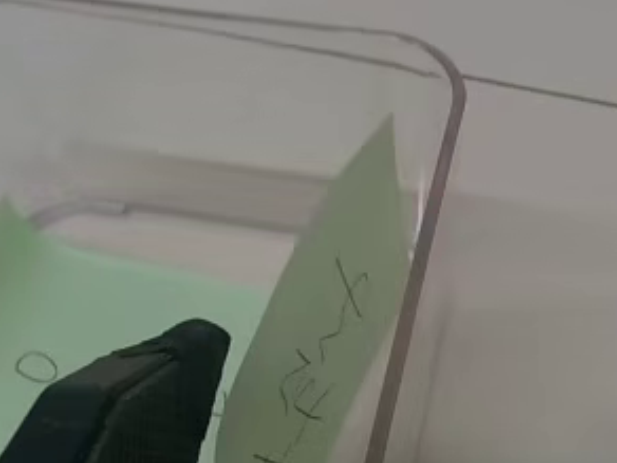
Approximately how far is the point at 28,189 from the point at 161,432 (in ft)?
0.562

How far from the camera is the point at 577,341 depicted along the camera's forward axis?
196 millimetres

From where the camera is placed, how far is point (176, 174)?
0.789 ft

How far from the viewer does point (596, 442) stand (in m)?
0.178

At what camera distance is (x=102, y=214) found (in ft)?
0.770

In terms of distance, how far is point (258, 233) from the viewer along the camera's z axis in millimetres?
227

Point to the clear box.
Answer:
[442, 176]

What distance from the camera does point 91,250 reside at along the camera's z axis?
22.7cm

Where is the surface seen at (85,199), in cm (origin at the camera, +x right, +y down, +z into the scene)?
(-6.0, -0.8, 23.8)

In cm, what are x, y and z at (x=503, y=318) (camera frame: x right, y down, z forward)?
(4.9, 2.2, 20.2)

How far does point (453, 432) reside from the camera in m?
0.185

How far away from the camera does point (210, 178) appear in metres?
0.239
